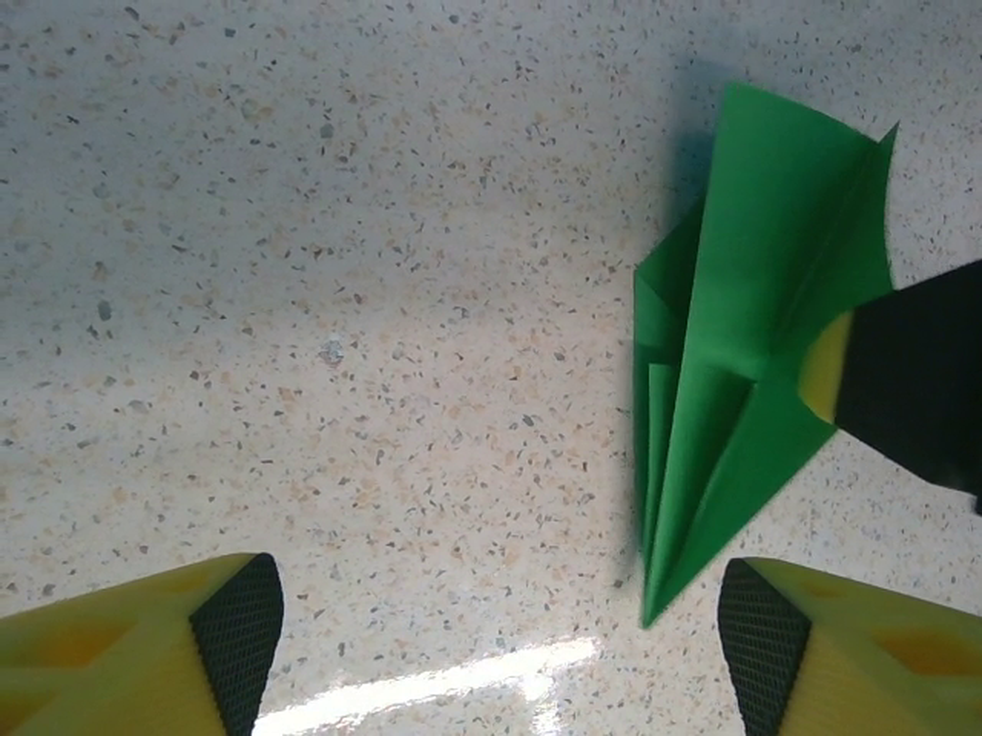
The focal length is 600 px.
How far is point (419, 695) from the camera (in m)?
0.200
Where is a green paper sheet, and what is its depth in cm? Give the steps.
Location: (778, 252)
Edge pixels: (645, 570), (829, 119)
Span in pixels = sqrt((829 - 645)^2 + (570 - 119)^2) = 487 px
Actual span: about 19.2 cm
Distance = focal length * actual span / span in pixels = 600 * 19.2 / 487 = 23.7 cm
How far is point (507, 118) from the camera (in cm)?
21.4
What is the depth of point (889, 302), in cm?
16.6
